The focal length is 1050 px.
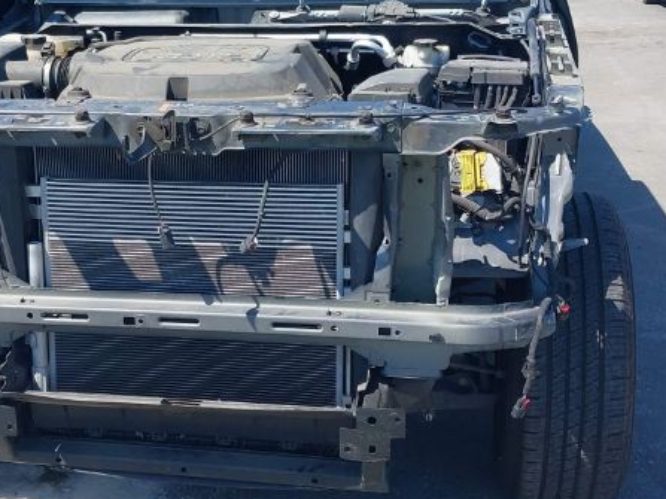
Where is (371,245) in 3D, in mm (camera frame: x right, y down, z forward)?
(96, -12, 2647)

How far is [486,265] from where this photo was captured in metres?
2.71

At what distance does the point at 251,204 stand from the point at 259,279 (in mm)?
194

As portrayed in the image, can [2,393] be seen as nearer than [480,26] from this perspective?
Yes

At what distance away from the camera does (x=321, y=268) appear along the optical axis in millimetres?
2673

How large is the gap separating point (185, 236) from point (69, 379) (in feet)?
1.81

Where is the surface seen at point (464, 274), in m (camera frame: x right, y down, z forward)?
(0.33, 0.06, 2.69)

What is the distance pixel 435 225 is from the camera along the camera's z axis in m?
2.62

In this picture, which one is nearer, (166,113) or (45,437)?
(166,113)

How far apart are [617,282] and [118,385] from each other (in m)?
1.45

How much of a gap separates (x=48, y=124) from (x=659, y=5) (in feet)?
58.4

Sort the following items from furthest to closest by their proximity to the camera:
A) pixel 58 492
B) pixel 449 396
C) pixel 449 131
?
1. pixel 58 492
2. pixel 449 396
3. pixel 449 131

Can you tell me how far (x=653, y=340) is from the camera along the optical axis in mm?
4784

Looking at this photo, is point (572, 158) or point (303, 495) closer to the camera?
point (572, 158)

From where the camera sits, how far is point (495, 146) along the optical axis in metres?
2.83

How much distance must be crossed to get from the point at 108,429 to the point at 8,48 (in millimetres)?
1278

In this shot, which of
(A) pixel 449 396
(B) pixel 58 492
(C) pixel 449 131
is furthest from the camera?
(B) pixel 58 492

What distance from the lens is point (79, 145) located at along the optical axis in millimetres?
2600

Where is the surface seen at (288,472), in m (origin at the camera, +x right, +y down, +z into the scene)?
(-0.12, 0.58, 2.80)

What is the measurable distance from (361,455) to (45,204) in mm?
1049

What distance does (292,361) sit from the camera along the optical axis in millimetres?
2742

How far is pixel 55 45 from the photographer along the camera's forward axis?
3.43 m

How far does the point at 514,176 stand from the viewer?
2.85 metres
